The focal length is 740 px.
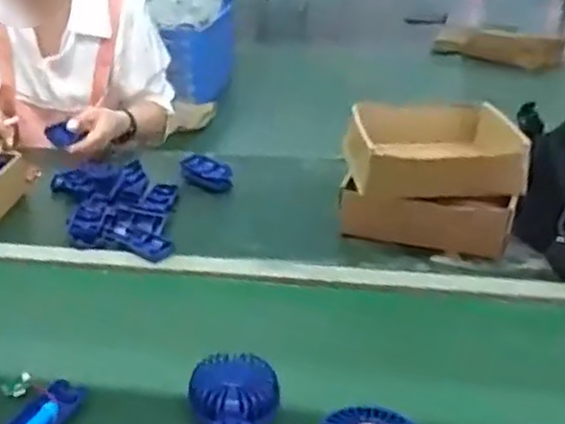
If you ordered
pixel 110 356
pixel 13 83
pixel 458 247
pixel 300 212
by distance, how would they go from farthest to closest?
pixel 13 83
pixel 300 212
pixel 458 247
pixel 110 356

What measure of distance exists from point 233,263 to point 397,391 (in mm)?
256

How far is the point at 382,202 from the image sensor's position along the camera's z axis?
3.218ft

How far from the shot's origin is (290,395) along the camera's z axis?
3.089 feet

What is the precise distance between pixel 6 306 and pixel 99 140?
461 mm

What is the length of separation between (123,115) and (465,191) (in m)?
0.611

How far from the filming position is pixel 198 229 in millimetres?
1018

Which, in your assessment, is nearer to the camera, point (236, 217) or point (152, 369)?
point (152, 369)

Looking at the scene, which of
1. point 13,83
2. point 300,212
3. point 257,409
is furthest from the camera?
point 13,83

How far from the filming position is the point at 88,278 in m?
0.923

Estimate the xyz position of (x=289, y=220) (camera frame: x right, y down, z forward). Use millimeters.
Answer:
(6, 13, 1093)

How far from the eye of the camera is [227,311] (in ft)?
3.065

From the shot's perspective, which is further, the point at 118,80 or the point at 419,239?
the point at 118,80

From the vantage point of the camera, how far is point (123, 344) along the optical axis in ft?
2.993

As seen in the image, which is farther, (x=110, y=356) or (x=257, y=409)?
(x=110, y=356)

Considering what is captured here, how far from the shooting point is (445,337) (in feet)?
3.055

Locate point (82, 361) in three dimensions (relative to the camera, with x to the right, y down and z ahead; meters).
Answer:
(-0.250, 0.188, 0.895)

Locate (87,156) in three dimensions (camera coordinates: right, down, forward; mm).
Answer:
(-339, -98, 1264)

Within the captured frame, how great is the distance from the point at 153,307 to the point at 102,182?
292mm

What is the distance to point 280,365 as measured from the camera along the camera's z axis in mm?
941

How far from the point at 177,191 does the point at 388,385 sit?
1.442 feet

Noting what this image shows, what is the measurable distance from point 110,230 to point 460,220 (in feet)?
1.494

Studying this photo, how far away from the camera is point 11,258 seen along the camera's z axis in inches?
37.73
